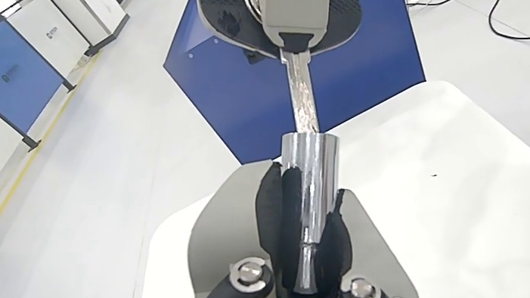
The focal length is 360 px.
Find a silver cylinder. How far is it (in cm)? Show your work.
Pixel: (314, 153)
Edge pixels: (309, 132), (309, 293)
Apparent size = 293 - 132 = 161 px
True size ≈ 5.2 cm
Depth = focal length * true size / apparent size = 360 * 5.2 / 161 = 11.6 cm
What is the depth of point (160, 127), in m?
2.56
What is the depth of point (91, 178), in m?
2.56
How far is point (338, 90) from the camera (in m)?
0.67
